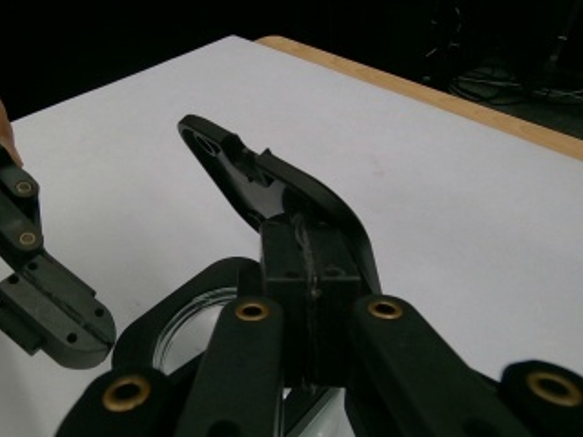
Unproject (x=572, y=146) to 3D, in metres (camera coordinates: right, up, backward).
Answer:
(0.243, 0.062, -0.360)

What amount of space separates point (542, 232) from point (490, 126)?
0.14 m

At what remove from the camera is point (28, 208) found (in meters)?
0.14

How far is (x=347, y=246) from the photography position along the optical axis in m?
0.10

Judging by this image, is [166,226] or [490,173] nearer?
[166,226]

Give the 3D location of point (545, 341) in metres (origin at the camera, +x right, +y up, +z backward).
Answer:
(0.142, -0.069, -0.233)

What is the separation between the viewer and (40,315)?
120mm

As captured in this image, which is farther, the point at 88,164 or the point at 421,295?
the point at 88,164

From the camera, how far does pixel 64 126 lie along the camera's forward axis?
42.0 centimetres

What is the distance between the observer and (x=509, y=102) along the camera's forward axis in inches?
65.80

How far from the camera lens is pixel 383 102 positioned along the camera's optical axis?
421mm

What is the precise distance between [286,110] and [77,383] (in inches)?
12.32

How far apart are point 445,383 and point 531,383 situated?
1.4cm

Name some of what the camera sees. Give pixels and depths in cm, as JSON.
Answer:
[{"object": "hinged black lid", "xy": [268, 182], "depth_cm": 12.5}]

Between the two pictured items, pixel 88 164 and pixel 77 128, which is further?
pixel 77 128

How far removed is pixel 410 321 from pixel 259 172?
7.0cm

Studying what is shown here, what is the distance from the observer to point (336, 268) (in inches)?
3.26

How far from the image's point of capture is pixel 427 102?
421 mm
